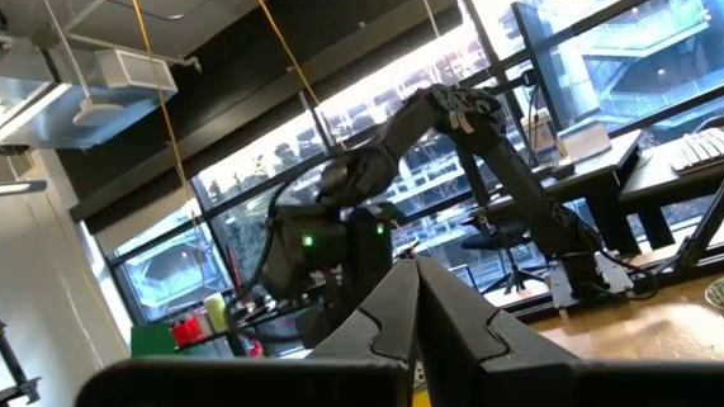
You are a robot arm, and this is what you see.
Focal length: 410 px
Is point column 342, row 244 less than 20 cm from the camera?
No.
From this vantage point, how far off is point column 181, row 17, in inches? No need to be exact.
120 in.
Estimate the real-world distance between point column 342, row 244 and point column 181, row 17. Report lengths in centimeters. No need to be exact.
324 cm.
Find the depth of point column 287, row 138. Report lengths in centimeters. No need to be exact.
352 cm.
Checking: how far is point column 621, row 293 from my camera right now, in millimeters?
630 mm.
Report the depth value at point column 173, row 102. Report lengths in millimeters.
3579 mm.
